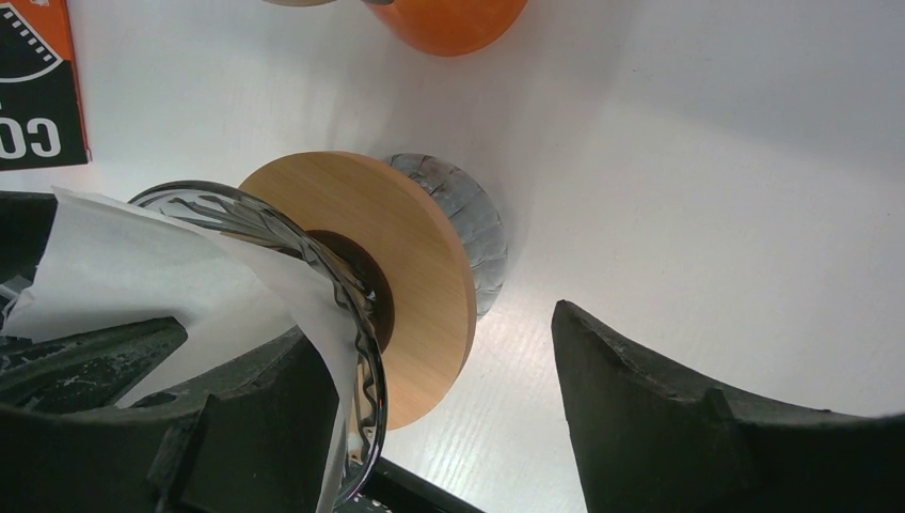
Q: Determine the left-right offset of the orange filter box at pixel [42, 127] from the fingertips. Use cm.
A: 30.2 centimeters left.
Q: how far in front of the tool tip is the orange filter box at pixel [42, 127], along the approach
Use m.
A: 0.203 meters.
